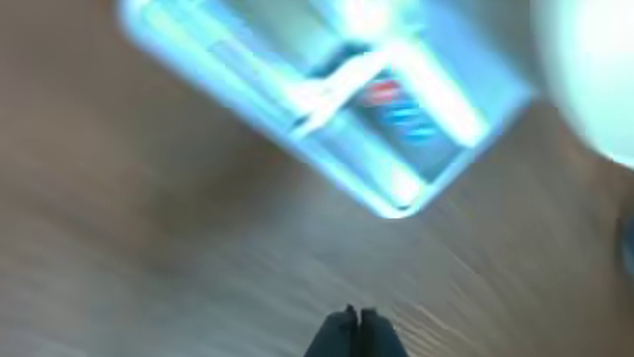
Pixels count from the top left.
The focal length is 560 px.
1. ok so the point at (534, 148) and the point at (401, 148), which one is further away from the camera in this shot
The point at (534, 148)
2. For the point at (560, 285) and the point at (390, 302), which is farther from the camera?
The point at (560, 285)
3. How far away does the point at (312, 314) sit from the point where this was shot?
27.8 centimeters
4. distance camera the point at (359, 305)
29.1 centimeters
